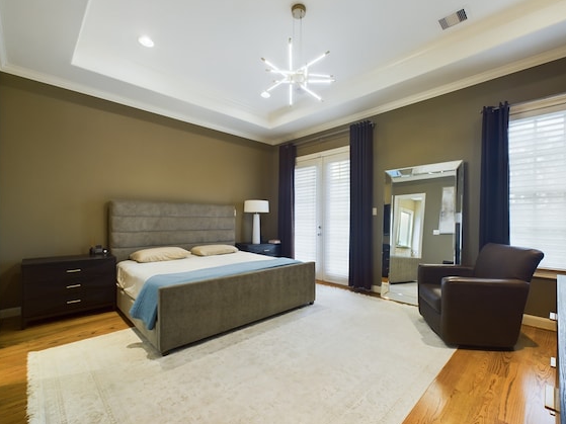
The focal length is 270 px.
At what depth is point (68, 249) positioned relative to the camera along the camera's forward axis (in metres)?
3.71

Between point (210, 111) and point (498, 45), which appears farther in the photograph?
point (210, 111)

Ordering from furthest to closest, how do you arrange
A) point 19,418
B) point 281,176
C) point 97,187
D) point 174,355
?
point 281,176
point 97,187
point 174,355
point 19,418

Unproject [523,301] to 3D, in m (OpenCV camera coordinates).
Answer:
(2.11, 0.78, 2.26)

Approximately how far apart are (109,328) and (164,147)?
2.76 meters

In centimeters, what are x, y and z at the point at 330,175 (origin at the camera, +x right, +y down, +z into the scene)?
(91, -67, 510)

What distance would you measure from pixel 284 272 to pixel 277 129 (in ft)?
10.2

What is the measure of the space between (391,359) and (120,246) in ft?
12.0

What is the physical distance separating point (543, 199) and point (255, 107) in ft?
14.1

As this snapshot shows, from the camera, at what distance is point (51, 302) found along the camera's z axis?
3077 millimetres

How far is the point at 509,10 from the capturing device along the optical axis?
2.59 meters

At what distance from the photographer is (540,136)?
2.93 meters

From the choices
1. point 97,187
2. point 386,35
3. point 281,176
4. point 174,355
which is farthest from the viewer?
point 281,176

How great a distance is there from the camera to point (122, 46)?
336 centimetres

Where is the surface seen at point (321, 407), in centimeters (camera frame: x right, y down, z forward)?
(25, 124, 169)

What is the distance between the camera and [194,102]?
432 centimetres

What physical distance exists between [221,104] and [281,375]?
4.11 metres

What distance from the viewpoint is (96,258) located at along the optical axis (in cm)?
339

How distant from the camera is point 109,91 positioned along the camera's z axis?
3940 mm

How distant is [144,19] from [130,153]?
1.90 meters

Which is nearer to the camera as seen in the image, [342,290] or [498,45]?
[498,45]

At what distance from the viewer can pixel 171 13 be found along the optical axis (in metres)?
2.83

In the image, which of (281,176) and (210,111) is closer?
(210,111)
